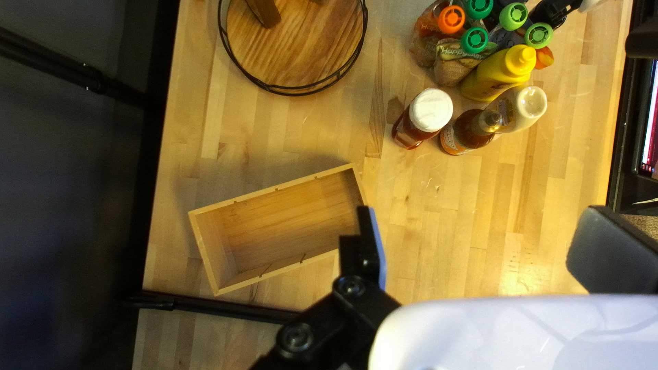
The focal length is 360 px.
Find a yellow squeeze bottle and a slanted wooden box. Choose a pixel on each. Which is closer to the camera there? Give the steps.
Yellow squeeze bottle: at (501, 73), depth: about 49.2 cm
Slanted wooden box: at (266, 231), depth: about 61.4 cm
Depths: 49.2 < 61.4
Closer to the camera: yellow squeeze bottle
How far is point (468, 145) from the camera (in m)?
0.516
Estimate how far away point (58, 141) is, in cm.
60.1
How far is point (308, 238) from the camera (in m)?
0.611
